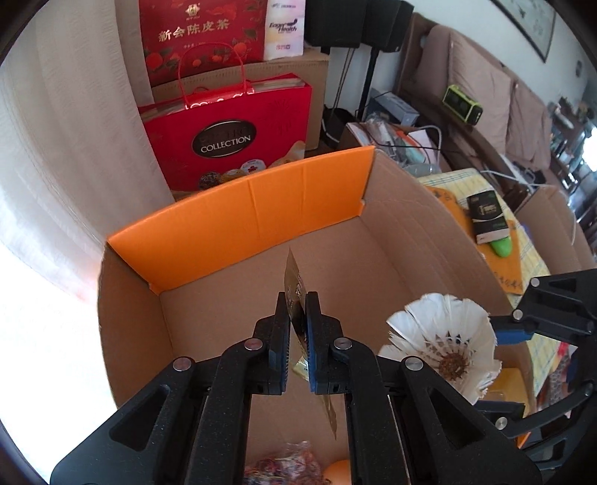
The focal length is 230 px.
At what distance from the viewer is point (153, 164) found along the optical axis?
247mm

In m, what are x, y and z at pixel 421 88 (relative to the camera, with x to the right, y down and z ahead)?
(0.519, -0.631, 0.697)

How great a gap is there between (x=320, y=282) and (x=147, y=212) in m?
0.246

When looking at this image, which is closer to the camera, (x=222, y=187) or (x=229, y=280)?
(x=222, y=187)

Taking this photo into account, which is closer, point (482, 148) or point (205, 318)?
point (205, 318)

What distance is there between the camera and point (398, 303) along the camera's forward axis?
0.206 meters

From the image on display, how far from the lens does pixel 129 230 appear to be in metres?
0.129

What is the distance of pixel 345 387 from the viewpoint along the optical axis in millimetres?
63

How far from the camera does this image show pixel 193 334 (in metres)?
0.182

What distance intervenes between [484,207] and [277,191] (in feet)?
0.928

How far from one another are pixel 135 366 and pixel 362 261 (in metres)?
0.222

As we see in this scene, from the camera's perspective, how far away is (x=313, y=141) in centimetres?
58.0

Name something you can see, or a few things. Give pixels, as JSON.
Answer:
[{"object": "brown sofa", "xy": [481, 86]}]

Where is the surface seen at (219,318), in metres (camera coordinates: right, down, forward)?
(-0.070, 0.071, 0.192)

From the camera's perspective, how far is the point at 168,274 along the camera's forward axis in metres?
0.183

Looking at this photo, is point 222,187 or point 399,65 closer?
point 222,187

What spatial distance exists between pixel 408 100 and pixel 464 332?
996mm

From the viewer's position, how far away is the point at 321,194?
7.90 inches
